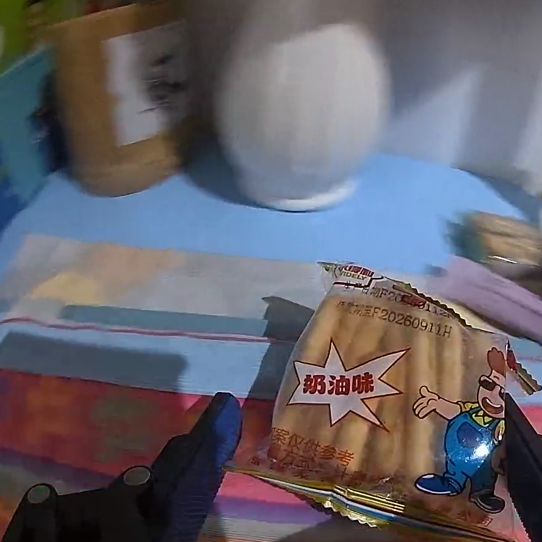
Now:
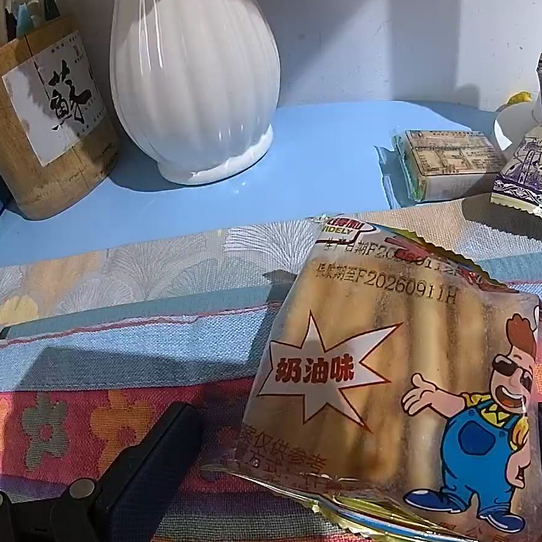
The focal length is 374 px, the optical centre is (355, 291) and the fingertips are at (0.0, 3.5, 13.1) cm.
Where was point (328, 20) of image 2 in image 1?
[427, 79]
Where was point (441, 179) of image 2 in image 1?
[502, 262]
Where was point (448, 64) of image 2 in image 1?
[511, 147]
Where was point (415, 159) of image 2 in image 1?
[483, 240]
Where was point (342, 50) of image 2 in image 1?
[430, 112]
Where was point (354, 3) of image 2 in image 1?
[452, 71]
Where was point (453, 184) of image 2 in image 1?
[511, 267]
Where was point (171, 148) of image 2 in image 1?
[272, 170]
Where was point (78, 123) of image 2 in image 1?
[170, 112]
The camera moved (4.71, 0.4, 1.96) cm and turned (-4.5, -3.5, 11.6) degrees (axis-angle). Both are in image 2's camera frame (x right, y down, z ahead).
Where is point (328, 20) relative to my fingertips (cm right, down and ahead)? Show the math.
Same point in image 1: (427, 79)
Lens distortion: too large to triangulate
Depth by eye ≈ 19.7 cm
Right of the camera ≈ -1.8 cm
Down from the camera ≈ -17.7 cm
Offset = (right, down, depth) − fingertips = (-1.8, -17.7, 19.7) − (0.0, 3.5, 13.1) = (-1.8, -21.2, 6.6) cm
Is that point where the fingertips would close? no
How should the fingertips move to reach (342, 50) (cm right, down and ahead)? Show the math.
Same point in image 1: (430, 112)
Lens distortion: too large to triangulate
Depth by eye ≈ 21.7 cm
Right of the camera ≈ -0.9 cm
Down from the camera ≈ -16.4 cm
Offset = (right, down, depth) − fingertips = (-0.9, -16.4, 21.7) − (0.0, 3.5, 13.1) = (-0.9, -19.9, 8.6) cm
Is that point where the fingertips would close? no
